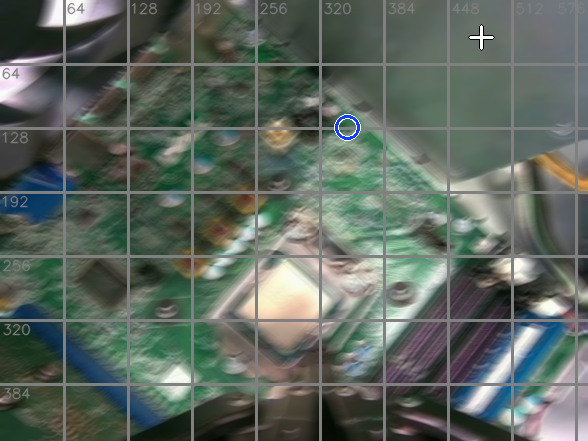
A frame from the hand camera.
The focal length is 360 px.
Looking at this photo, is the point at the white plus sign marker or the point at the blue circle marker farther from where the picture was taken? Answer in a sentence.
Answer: When the point at the white plus sign marker and the point at the blue circle marker are compared by camera distance, the farther is the point at the blue circle marker.
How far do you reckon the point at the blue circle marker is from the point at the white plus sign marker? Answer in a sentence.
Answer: As the crow flies, the point at the blue circle marker to the point at the white plus sign marker is 0.076 meters.
